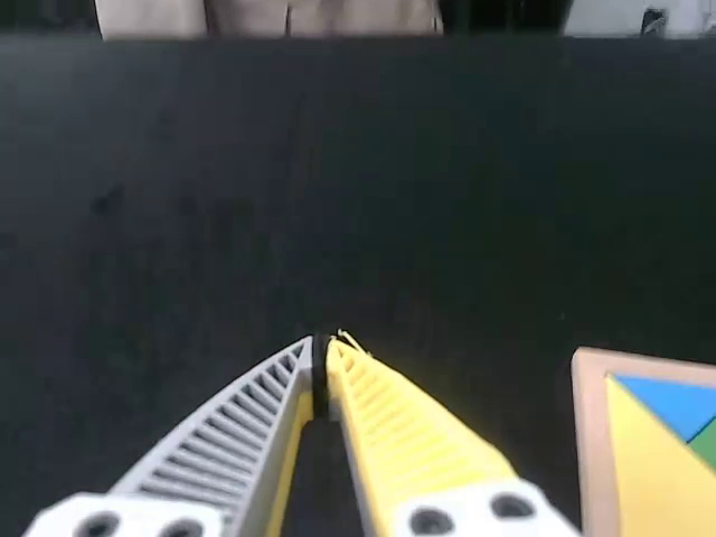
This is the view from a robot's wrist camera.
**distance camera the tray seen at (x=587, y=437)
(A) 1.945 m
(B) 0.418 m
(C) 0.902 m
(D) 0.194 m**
D

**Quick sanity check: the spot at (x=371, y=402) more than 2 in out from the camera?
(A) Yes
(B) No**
A

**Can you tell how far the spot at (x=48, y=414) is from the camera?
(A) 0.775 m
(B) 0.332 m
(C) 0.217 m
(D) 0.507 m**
C

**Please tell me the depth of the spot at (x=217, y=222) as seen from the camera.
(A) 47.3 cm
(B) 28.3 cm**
B

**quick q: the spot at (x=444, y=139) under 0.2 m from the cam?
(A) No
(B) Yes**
A

